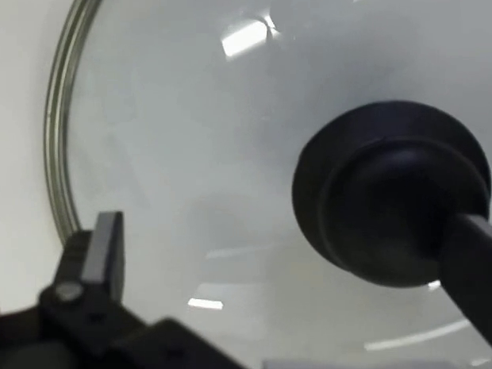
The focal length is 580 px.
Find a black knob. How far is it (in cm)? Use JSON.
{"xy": [389, 198], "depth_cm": 16.8}
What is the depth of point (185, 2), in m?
0.219
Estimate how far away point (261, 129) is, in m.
0.228
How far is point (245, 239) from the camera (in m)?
0.243
